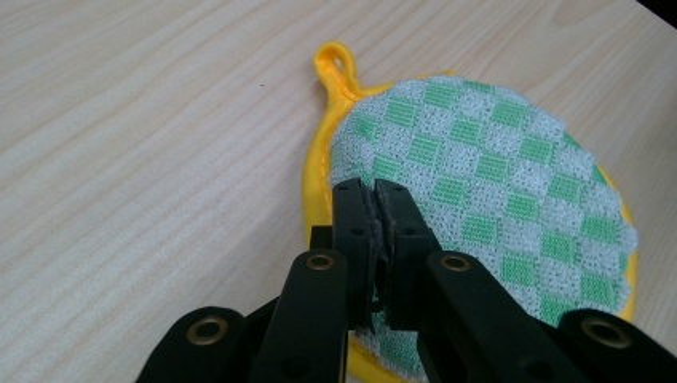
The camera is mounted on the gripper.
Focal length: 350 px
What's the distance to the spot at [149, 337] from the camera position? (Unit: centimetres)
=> 11.4cm from the camera.
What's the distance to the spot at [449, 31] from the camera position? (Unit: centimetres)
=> 17.6cm from the camera.
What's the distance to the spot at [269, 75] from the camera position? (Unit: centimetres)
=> 15.3cm from the camera.
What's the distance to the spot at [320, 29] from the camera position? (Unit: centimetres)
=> 16.5cm from the camera.
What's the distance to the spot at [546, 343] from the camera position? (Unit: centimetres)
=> 5.2cm from the camera.
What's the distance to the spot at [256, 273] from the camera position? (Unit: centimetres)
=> 12.5cm from the camera.
